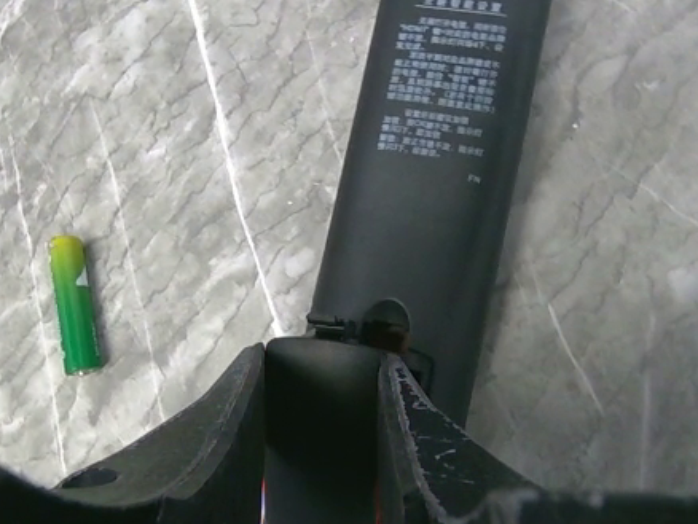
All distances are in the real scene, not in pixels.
<question>need distance pixel (403, 214) to pixel (649, 446)</question>
<answer>It comes to 9 cm.</answer>
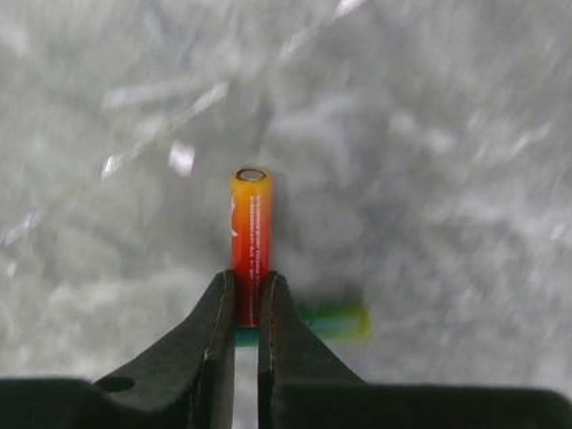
<question>need distance pixel (194, 397) to pixel (560, 214)</question>
<answer>It comes to 12 cm.</answer>
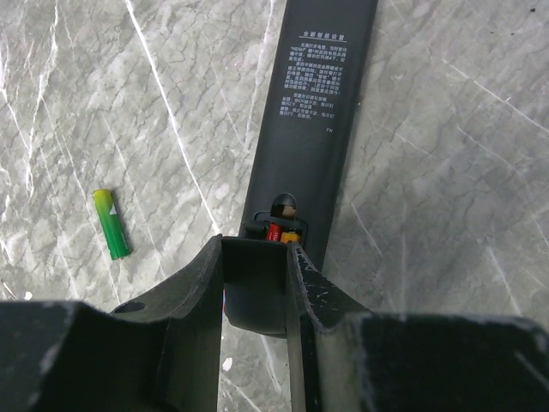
<question>need distance pixel (439, 32) to pixel (309, 387)</question>
<answer>It comes to 18 cm.</answer>
